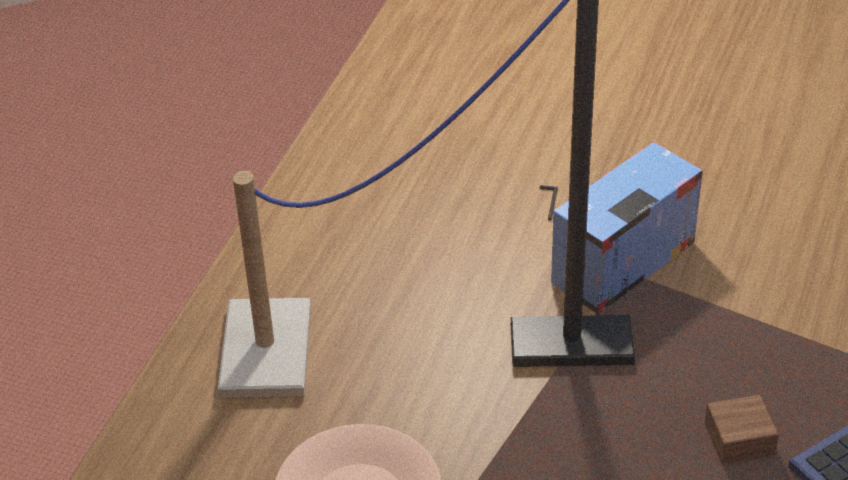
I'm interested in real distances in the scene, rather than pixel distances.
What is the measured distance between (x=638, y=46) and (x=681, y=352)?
48.4 centimetres

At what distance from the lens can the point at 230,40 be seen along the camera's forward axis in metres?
3.392

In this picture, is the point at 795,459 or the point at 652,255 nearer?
the point at 795,459

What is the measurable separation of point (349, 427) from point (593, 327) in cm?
25.7

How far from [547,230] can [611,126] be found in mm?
183

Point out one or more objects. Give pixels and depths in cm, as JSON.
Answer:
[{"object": "box", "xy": [631, 224], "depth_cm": 155.0}]

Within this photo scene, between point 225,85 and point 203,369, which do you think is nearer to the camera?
point 203,369

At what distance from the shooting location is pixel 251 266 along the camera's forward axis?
148.0cm

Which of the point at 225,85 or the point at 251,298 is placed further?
the point at 225,85

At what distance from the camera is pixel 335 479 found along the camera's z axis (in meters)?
1.449

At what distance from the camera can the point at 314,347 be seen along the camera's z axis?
157.2 centimetres

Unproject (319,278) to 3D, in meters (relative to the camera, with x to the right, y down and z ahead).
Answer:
(-0.104, 0.038, 1.641)

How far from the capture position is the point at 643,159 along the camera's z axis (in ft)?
5.288

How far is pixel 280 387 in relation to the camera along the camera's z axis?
1516 mm

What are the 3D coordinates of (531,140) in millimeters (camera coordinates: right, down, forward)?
(116, -108, 1789)

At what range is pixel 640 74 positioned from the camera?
73.61 inches

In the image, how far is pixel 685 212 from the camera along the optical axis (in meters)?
1.616

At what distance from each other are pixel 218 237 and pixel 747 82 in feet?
4.370
